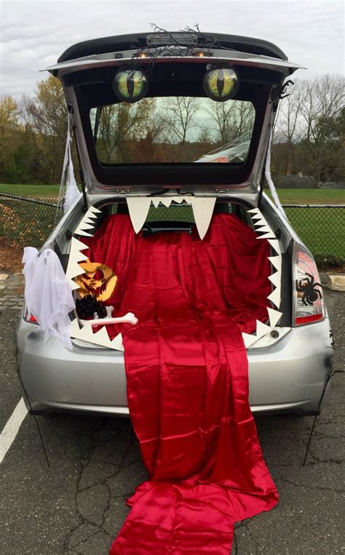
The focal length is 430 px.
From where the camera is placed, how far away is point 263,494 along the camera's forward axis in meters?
2.06

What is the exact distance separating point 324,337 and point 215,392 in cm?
63

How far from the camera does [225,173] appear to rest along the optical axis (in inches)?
131

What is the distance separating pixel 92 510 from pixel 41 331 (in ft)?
2.94

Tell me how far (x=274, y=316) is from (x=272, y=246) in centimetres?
50

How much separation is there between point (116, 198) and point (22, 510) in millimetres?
2133

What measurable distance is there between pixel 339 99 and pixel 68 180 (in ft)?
125

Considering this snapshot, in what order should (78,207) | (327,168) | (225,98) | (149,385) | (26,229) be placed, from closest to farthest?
(149,385) → (225,98) → (78,207) → (26,229) → (327,168)

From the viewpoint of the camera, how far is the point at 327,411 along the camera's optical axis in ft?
9.30

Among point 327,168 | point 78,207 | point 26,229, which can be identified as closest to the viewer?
point 78,207

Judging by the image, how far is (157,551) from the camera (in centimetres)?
177

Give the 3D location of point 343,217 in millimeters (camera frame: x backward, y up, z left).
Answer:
(-11422, 1601, -4599)

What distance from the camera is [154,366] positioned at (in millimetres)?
2025

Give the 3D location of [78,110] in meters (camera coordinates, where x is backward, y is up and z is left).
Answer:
(-3.02, 1.19, 0.67)

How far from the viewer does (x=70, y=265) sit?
2439mm

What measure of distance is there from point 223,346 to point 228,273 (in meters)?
1.11

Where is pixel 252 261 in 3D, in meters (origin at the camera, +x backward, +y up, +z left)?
(-3.12, 0.12, -0.59)

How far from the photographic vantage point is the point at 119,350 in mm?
2080

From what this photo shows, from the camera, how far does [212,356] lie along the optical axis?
6.84ft

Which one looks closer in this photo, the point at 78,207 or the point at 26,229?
the point at 78,207

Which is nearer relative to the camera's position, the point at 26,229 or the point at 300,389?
the point at 300,389

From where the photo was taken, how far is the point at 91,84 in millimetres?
2873

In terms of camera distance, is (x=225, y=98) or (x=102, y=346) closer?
(x=102, y=346)
